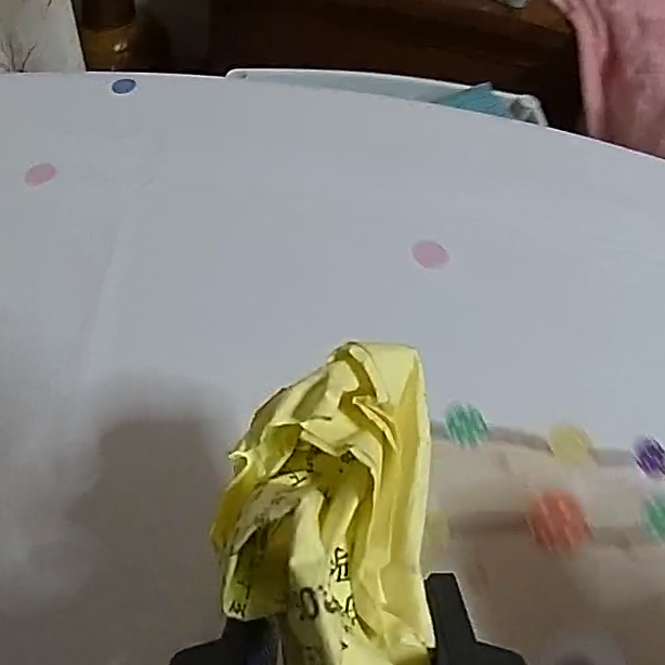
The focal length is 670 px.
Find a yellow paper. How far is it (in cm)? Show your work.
Location: (317, 533)
Endpoints: (223, 595), (421, 588)
Apparent size = sqrt((421 - 223)^2 + (595 - 588)^2) = 198 px
Physical size: about 2.9 cm
Distance from the camera = focal length * physical size / apparent size = 670 * 2.9 / 198 = 9.8 cm
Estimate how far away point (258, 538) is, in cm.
9.5
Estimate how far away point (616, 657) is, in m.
0.177
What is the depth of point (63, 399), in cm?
18.9
